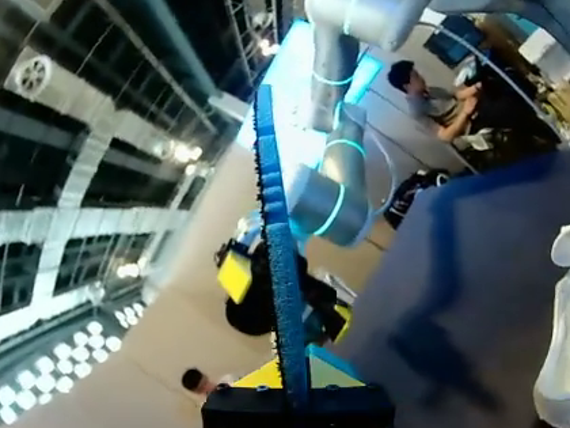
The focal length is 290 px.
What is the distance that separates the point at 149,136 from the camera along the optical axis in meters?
5.737

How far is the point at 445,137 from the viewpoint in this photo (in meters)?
1.713

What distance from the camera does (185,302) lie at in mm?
2681

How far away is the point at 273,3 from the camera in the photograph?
220.77 inches

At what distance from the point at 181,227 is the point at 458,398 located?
302.25 inches

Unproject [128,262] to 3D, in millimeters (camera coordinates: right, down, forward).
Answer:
(-4431, 1257, 7150)

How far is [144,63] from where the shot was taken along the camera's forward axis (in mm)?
4516

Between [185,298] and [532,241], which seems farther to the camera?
[185,298]

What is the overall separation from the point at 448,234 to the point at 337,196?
1.289 ft

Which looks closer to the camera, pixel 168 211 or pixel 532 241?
pixel 532 241

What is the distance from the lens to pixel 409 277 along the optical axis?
73.8 centimetres

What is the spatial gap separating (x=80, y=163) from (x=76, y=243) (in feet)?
6.159

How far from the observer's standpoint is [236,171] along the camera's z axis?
2.457 meters

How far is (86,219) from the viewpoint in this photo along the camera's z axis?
5.063 m

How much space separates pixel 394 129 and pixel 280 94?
2.986 feet

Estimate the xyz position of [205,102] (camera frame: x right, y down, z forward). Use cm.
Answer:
(-202.8, -286.5, 676.8)

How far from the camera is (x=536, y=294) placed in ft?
0.950

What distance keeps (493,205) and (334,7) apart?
524 mm

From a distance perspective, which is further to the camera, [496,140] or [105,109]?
[105,109]

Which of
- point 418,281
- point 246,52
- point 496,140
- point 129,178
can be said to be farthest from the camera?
point 246,52

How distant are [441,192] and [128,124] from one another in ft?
19.065

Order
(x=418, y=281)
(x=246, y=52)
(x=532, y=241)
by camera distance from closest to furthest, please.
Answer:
(x=532, y=241) < (x=418, y=281) < (x=246, y=52)

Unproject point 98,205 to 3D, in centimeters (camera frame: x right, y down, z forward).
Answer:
(-403.2, -28.5, 527.5)
